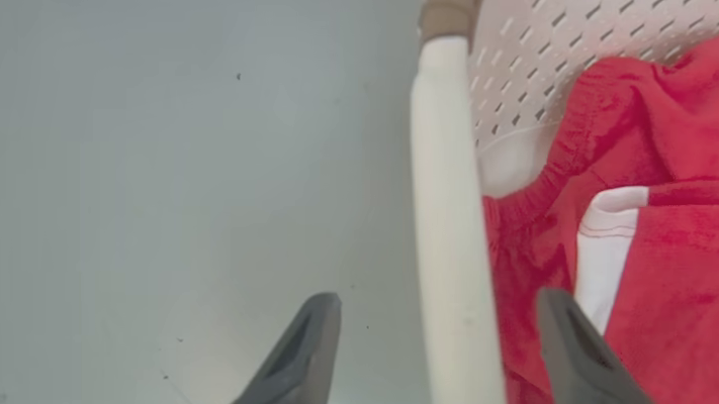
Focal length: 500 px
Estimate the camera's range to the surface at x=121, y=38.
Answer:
254 millimetres
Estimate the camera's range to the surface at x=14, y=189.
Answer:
248 millimetres
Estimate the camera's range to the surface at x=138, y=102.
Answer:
249 millimetres
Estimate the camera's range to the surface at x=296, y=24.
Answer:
246 millimetres
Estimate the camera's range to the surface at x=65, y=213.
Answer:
244 millimetres
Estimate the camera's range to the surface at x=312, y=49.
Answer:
243 millimetres
